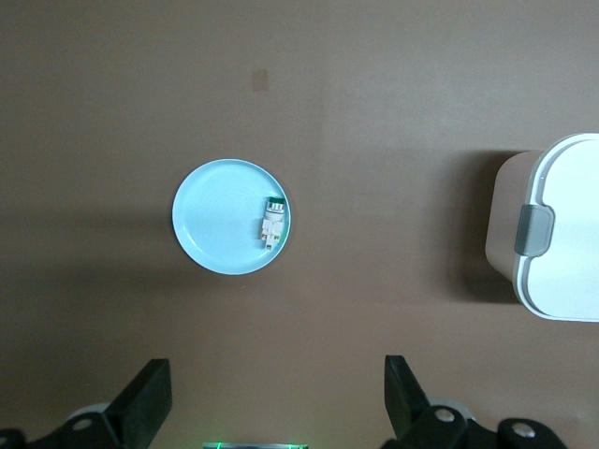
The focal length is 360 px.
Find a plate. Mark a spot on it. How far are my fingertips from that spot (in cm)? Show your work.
Where the fingertips would meet: at (279, 365), depth ~ 16.4 cm
Plate: at (216, 224), depth ~ 58.6 cm
Forward = object depth - fingertip depth = 58.6 - 16.4 = 42.2 cm
Right of the fingertips ~ -12.8 cm
Down from the fingertips ~ -6.8 cm
Total distance = sqrt(forward**2 + right**2 + down**2) = sqrt(42.2**2 + (-12.8)**2 + (-6.8)**2) = 44.6 cm
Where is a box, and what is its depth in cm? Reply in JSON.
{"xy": [562, 234], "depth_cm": 44.3}
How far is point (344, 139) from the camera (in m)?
0.565
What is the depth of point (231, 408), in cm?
65.7
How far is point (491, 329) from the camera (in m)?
0.635
